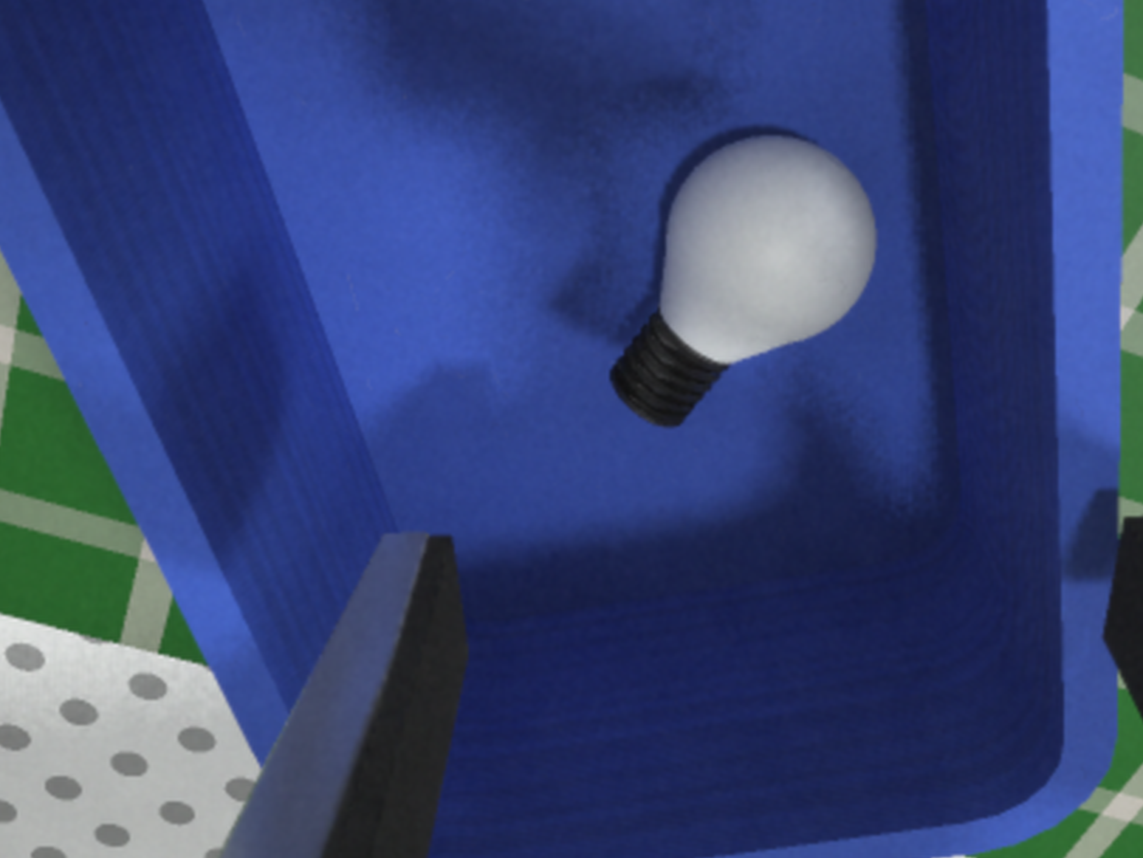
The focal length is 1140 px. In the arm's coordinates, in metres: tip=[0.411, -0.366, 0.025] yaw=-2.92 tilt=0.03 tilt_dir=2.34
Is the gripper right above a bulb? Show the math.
Bulb: pixel (746, 269)
Spot straight below the gripper: (740, 325)
Error right in the image ≈ -0.001 m
Error up in the image ≈ 0.021 m
Image right, in the arm's axes = (cos(yaw), sin(yaw)) = (cos(-2.92), sin(-2.92)) = (-0.976, -0.220)
Image up, in the arm's axes = (-sin(yaw), cos(yaw)) = (0.220, -0.976)
Move = error right * image right + error up * image up = -0.001 * (-0.976, -0.220) + 0.021 * (0.220, -0.976) = (0.006, -0.020) m
Goal = tip + move = (0.411, -0.366) + (0.006, -0.020) = (0.417, -0.386) m
Length of the move = sqrt(0.006^2 + (-0.020)^2) = 0.021 m
Lined up (within 0.02 m)? 0.021 >= 0.02, so no
